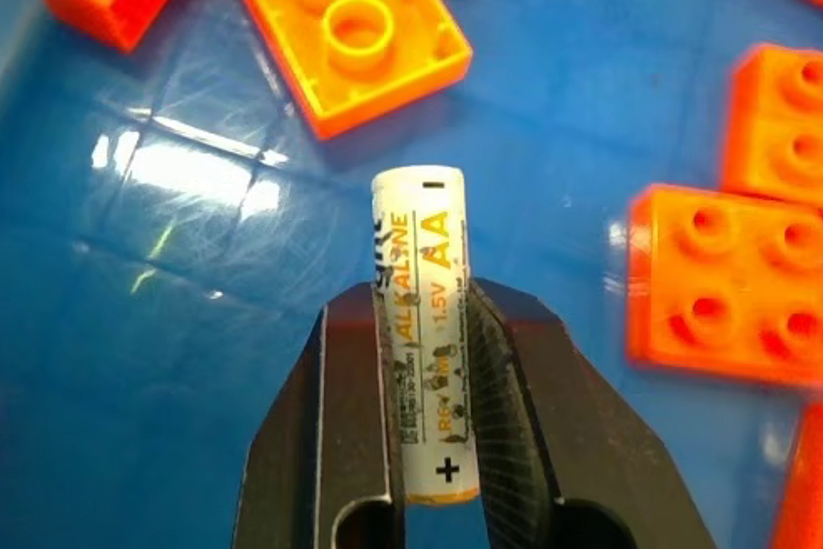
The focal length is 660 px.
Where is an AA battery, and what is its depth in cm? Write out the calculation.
Pixel: (426, 327)
Endpoints: (417, 165), (431, 502)
Size in the image = √((431 − 417)² + (502 − 165)²) = 337 px
Physical size ≈ 4.9 cm
Depth = focal length × physical size / size in the image = 660 × 4.9 / 337 = 9.6 cm
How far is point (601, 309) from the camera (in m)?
0.121
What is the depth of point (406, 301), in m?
0.097
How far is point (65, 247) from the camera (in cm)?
12.2
